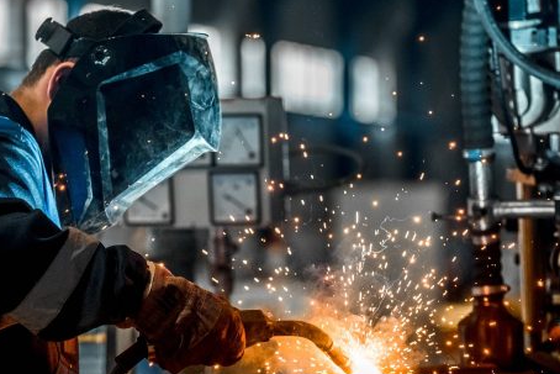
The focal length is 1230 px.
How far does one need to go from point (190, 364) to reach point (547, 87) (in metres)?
2.20

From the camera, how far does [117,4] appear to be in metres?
9.71

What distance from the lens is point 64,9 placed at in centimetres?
971

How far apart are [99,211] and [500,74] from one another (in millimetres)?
1720

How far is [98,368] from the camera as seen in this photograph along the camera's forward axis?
1011 centimetres

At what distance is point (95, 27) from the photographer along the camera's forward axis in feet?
10.6

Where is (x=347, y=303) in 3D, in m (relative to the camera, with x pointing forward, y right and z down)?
(4.61, 0.25, 0.44)

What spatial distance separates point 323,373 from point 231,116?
235 cm

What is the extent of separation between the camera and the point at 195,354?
2617mm

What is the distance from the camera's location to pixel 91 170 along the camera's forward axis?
10.2 ft

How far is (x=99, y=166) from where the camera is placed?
3.10 meters

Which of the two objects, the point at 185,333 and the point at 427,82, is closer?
the point at 185,333

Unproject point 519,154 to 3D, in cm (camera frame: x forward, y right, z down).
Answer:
(445, 87, -12)

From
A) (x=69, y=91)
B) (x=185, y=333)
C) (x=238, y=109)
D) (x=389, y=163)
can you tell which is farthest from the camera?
(x=389, y=163)

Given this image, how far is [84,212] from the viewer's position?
314 cm

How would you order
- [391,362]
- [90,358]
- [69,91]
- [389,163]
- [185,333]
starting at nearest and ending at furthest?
[185,333] → [69,91] → [391,362] → [90,358] → [389,163]

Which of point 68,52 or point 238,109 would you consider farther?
point 238,109

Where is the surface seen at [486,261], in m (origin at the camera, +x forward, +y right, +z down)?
(3.56, 0.60, 0.22)

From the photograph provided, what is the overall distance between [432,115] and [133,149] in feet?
40.9

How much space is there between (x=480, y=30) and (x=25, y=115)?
1799 mm

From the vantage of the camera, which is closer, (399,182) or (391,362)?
(391,362)

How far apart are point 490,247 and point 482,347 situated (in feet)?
1.78

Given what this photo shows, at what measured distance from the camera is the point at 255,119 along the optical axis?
6765 millimetres
